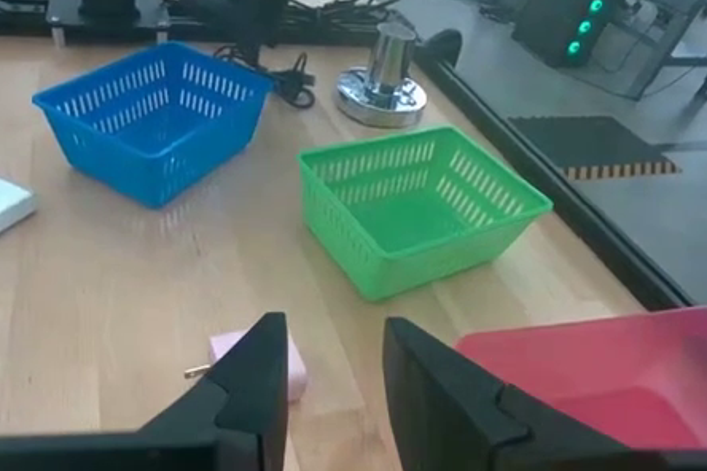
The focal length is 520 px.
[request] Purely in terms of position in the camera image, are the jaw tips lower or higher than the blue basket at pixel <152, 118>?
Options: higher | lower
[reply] lower
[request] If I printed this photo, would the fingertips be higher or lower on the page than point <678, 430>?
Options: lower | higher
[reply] higher
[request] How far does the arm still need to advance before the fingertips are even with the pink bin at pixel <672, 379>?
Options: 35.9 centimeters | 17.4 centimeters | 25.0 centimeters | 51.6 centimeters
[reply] 17.4 centimeters
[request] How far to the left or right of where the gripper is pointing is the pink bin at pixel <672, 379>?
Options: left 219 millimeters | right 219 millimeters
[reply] right 219 millimeters
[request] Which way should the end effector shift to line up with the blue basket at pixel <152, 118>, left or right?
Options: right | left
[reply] left
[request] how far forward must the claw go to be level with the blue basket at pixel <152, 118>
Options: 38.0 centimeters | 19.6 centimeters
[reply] 38.0 centimeters
